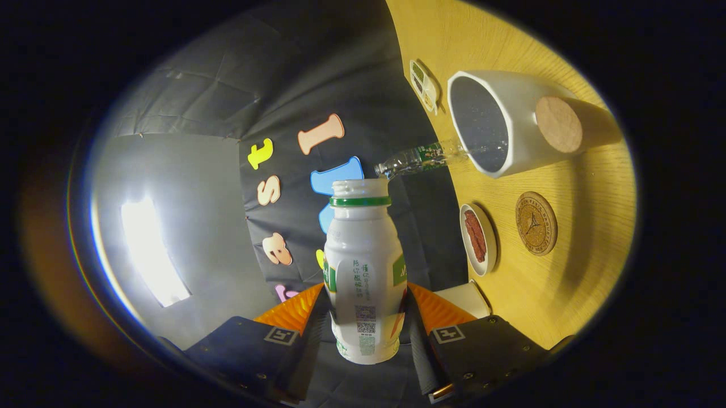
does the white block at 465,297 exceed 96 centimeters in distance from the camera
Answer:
no
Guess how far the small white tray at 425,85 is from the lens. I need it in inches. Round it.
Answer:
~15 inches
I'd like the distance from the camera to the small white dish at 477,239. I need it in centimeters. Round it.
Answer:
~37 centimeters
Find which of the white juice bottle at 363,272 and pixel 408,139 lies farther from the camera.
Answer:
pixel 408,139
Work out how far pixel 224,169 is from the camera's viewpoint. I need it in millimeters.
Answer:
~1204 millimeters
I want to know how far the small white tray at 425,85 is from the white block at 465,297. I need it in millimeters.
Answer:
~672 millimeters
